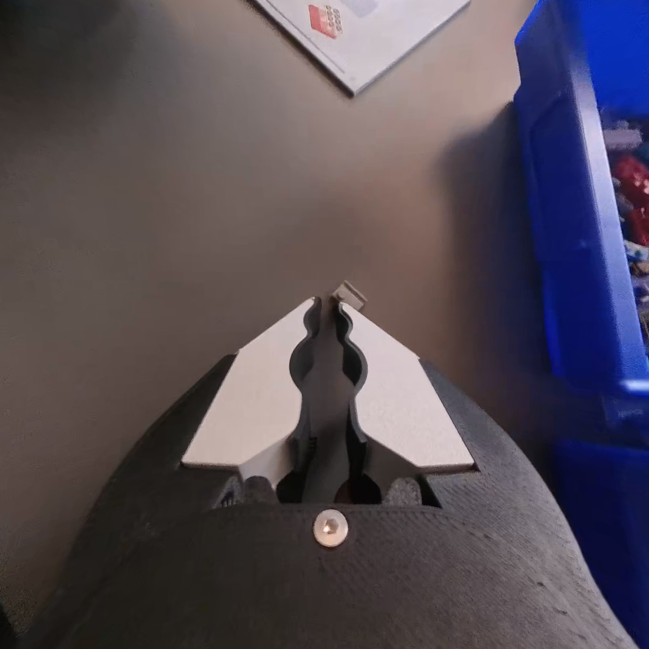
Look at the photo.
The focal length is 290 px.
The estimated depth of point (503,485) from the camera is 6.0 cm.
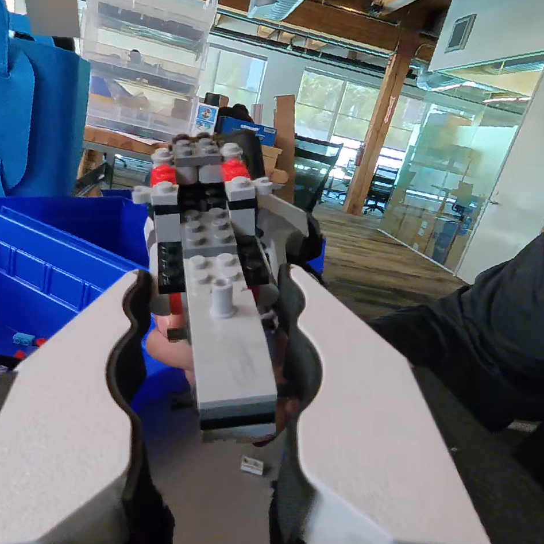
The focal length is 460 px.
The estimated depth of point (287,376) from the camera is 11.2 cm.
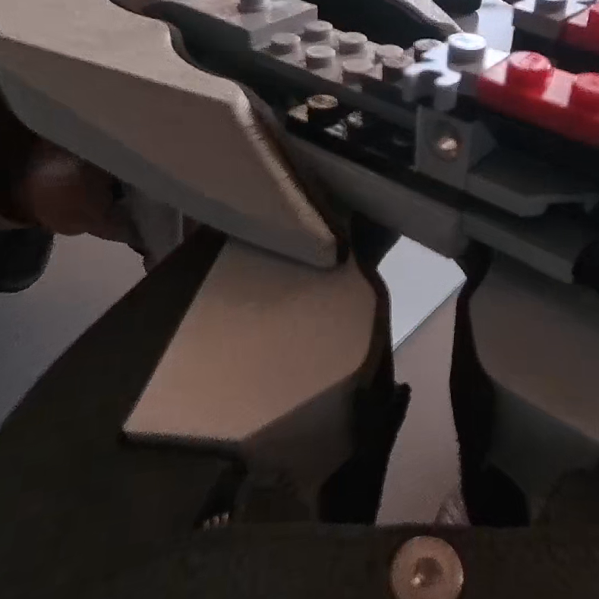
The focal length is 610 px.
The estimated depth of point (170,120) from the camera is 9.0 cm.
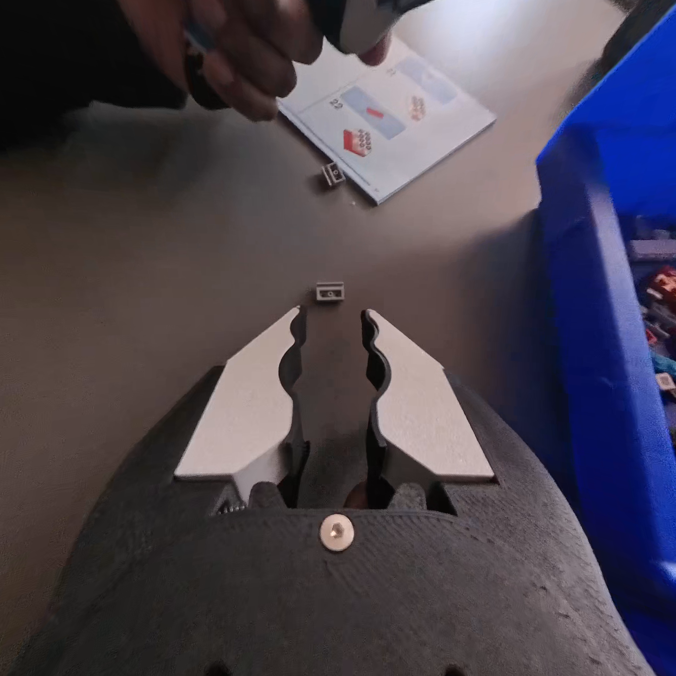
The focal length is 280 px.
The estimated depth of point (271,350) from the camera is 10.2 cm.
